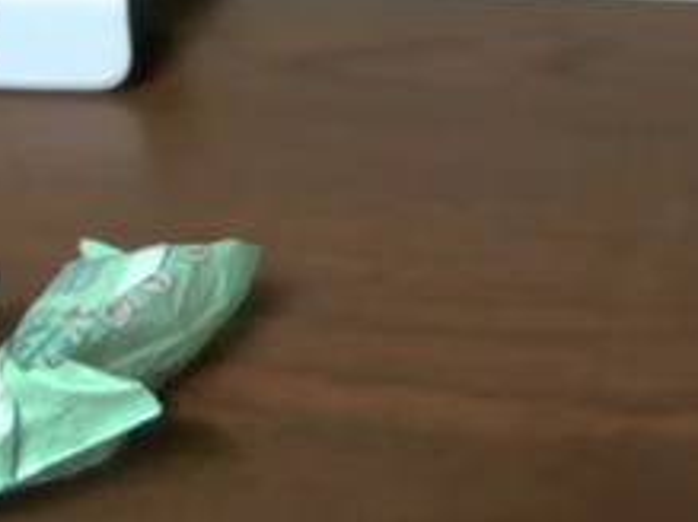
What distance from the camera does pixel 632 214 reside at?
401mm

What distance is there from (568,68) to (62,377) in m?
0.305

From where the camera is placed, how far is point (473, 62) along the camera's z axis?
51.3 cm

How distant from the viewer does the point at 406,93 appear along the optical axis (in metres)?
0.489

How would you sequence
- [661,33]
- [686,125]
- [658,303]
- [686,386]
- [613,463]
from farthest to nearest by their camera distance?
1. [661,33]
2. [686,125]
3. [658,303]
4. [686,386]
5. [613,463]

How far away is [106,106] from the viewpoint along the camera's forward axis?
1.618 ft

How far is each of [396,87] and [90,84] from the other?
14.4cm

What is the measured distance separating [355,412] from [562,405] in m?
0.065

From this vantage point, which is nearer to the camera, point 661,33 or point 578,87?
point 578,87

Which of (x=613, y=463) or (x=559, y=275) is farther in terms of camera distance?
(x=559, y=275)

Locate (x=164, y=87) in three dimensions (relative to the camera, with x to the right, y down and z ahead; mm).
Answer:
(-87, -84, 505)

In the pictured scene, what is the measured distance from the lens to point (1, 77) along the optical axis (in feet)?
1.643

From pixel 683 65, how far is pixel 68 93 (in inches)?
11.83

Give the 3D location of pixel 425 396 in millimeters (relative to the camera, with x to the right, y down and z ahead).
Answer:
(25, 42, 332)

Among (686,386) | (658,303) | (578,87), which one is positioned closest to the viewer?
(686,386)

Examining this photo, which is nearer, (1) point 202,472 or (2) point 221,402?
(1) point 202,472

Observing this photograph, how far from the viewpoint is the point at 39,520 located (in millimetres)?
306

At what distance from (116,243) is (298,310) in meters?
0.083

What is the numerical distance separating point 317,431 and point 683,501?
0.110 metres

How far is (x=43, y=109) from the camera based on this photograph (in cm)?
49.3

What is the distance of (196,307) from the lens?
1.089ft

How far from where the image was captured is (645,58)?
508mm

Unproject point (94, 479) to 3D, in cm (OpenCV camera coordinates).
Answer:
(-7.2, 6.2, 31.7)
